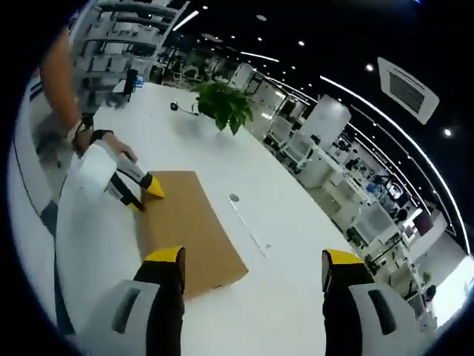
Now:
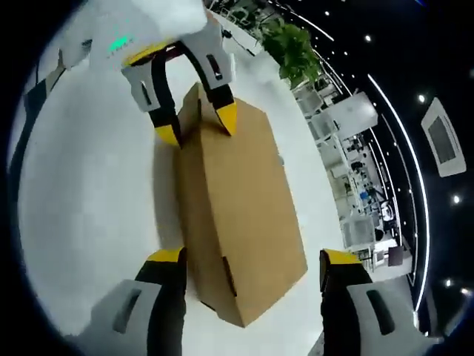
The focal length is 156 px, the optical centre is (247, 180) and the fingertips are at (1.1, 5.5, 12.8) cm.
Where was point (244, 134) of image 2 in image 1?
[177, 194]
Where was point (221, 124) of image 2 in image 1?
[153, 194]
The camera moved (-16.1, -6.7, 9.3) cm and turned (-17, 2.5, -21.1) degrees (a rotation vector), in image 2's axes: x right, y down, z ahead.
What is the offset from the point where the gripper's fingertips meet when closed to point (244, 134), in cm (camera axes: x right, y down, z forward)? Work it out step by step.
Match in image 1: (177, 194)
Lens distortion: too large to triangulate
Depth by eye ≈ 20.2 cm
Right of the camera = (x - centre x) * depth / focal length = (244 - 247) * 20.2 / 156 = -0.4 cm
Down from the camera = (y - centre y) * depth / focal length = (134 - 180) * 20.2 / 156 = -6.0 cm
Offset = (right, down, depth) - fingertips = (-0.4, -6.0, 20.2) - (1.1, 5.5, 12.8) = (-1.5, -11.5, 7.4) cm
Is that point where the fingertips would close? no
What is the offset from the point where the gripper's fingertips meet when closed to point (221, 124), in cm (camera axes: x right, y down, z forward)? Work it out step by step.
Match in image 1: (153, 194)
Lens distortion: too large to triangulate
Depth by eye ≈ 17.6 cm
Right of the camera ≈ -3.2 cm
Down from the camera ≈ -6.7 cm
Offset = (right, down, depth) - fingertips = (-3.2, -6.7, 17.6) - (1.1, 5.5, 12.8) = (-4.3, -12.2, 4.8) cm
Is that point where the fingertips would close? no
